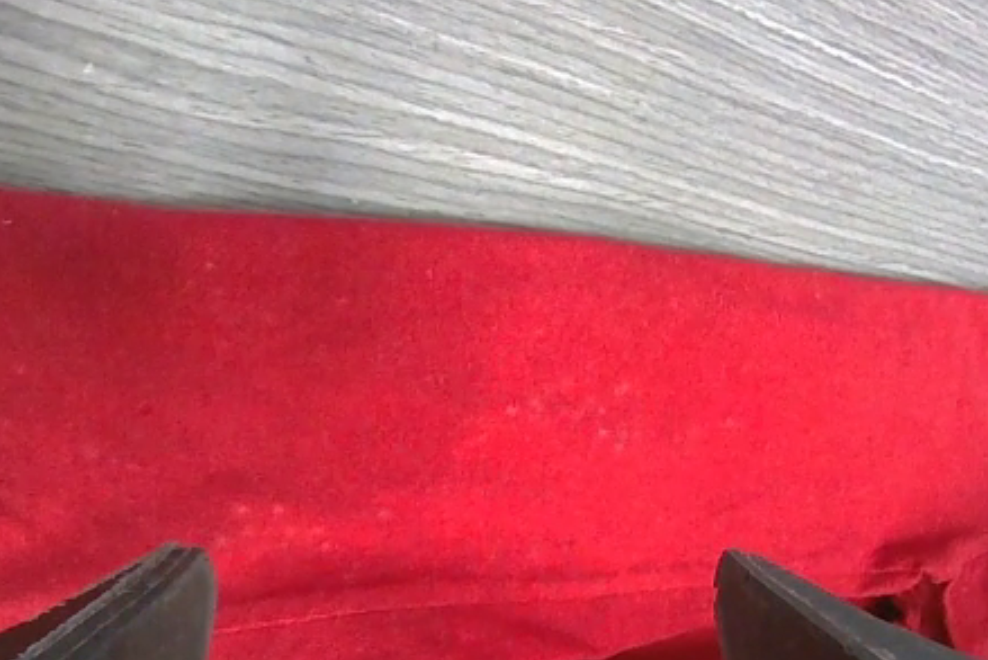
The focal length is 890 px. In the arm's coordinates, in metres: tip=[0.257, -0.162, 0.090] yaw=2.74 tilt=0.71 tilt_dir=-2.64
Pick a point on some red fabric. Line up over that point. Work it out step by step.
Red fabric: pixel (466, 458)
Going straight down, the gripper lands at: (320, 446)
Gap right in the image ≈ 0.038 m
Gap up in the image ≈ -0.009 m
Image right, in the arm's axes = (cos(yaw), sin(yaw)) = (cos(2.74), sin(2.74)) = (-0.920, 0.391)
Image up, in the arm's axes = (-sin(yaw), cos(yaw)) = (-0.391, -0.920)
Move = gap right · image right + gap up · image up = 0.038 · (-0.920, 0.391) + (-0.009) · (-0.391, -0.920) = (-0.031, 0.023) m
New position = tip + move = (0.257, -0.162) + (-0.031, 0.023) = (0.226, -0.139) m
Length of the move = √((-0.031)² + 0.023²) = 0.039 m
Lined up to begin with (within 0.02 m)? 0.039 ≥ 0.02, so no
